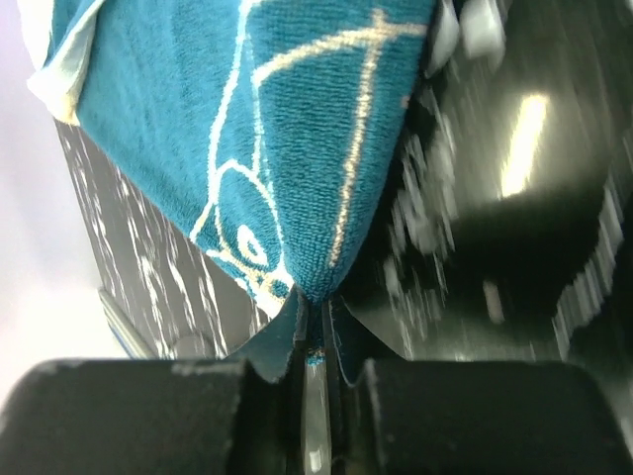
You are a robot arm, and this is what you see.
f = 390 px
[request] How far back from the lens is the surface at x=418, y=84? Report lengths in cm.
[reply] ~10.8cm
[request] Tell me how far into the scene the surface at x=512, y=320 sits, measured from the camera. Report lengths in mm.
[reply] ~110mm
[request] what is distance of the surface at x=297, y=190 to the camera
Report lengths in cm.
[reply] ~12.1cm
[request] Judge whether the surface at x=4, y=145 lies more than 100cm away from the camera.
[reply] Nope
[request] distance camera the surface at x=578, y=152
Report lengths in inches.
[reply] ~3.4in
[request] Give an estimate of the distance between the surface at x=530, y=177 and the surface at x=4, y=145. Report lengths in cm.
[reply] ~60.9cm
